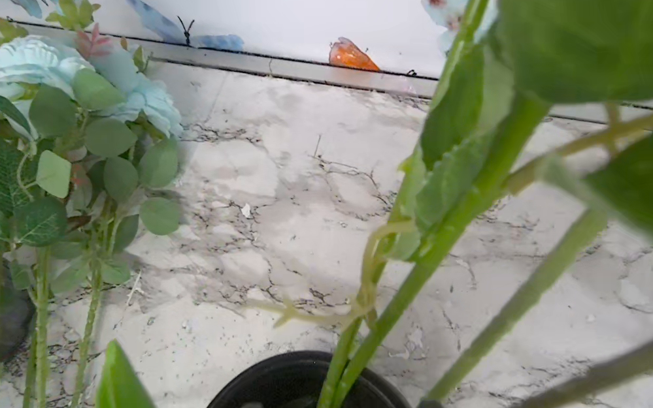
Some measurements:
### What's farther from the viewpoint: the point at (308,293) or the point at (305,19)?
the point at (305,19)

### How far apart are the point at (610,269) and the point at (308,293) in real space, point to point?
around 23.7 cm

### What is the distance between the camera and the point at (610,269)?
around 34.3 cm

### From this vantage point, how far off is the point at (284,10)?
around 42.9 cm

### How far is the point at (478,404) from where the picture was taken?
around 31.7 cm

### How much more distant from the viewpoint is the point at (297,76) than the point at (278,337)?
around 10.9 cm

